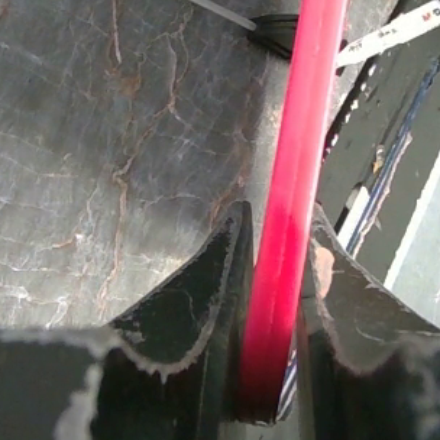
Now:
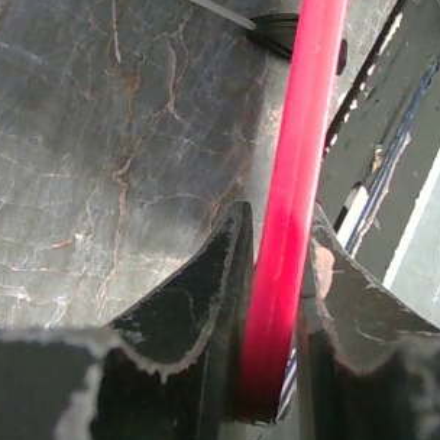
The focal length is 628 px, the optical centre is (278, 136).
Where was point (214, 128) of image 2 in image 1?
[215, 128]
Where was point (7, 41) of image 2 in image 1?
[8, 41]
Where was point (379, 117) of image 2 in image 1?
[380, 118]
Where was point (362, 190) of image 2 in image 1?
[363, 190]
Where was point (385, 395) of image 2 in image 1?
on the gripper
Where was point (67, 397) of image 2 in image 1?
on the gripper
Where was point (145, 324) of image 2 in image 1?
on the gripper
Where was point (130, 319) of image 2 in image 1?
on the gripper
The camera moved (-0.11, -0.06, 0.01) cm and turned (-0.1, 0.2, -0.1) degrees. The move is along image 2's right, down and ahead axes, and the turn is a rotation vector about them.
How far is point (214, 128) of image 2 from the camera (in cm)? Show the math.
Match in image 1: (215, 128)
Lens distortion: small
Without the rotation = (215, 128) rotated by (0.1, -0.2, 0.1) degrees = (213, 127)
Disparity in x = 213 - 214 = -1 px, too small to triangulate
Depth ≈ 35.5 cm
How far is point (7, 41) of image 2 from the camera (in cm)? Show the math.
Match in image 1: (8, 41)
Lens distortion: small
Without the rotation = (8, 41) rotated by (0.1, -0.2, 0.1) degrees = (5, 39)
Disparity in x = 5 - 7 = -2 px, too small to triangulate
Depth ≈ 26.9 cm
